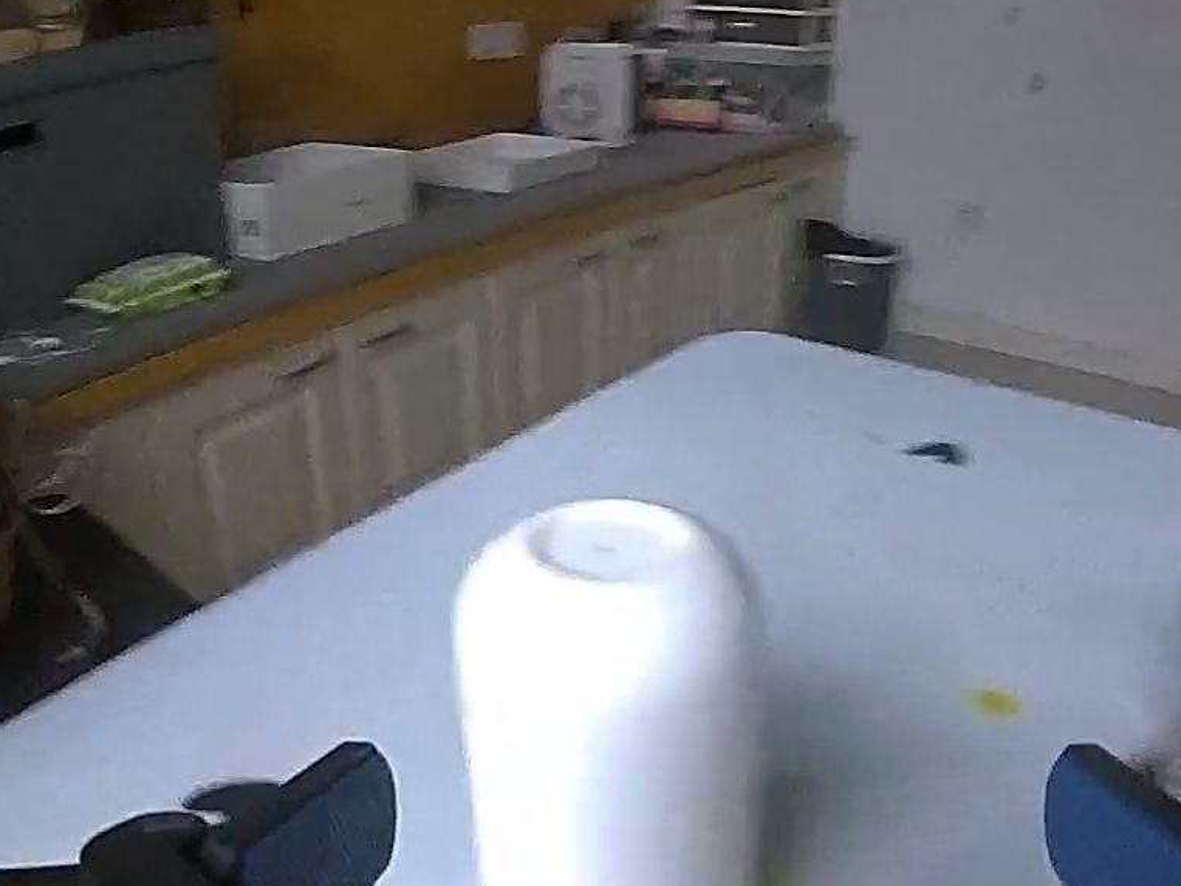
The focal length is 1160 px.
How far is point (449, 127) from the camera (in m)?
2.422
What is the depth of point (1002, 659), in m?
0.379
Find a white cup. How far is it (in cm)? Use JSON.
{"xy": [610, 748], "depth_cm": 21.8}
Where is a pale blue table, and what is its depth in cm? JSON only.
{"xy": [958, 539], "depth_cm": 45.3}
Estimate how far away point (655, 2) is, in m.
2.937
